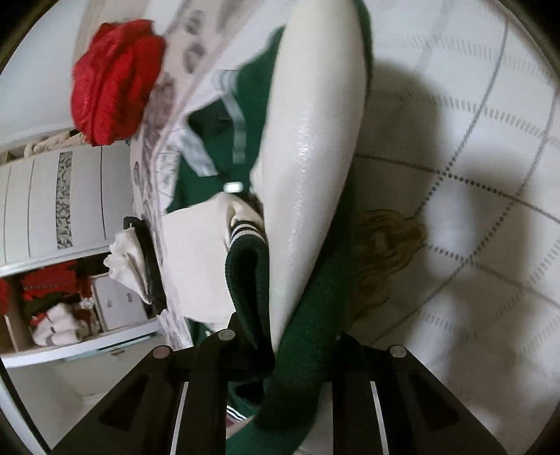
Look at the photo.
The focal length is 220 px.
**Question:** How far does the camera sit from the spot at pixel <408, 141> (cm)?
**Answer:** 9.4 centimetres.

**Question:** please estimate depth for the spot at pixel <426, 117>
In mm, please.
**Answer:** 82 millimetres.

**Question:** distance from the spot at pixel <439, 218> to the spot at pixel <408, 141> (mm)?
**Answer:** 44 millimetres.

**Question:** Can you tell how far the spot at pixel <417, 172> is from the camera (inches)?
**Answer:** 3.7 inches.

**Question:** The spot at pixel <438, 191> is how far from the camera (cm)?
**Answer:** 8.7 centimetres.

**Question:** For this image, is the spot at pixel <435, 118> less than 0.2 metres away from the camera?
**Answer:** Yes.

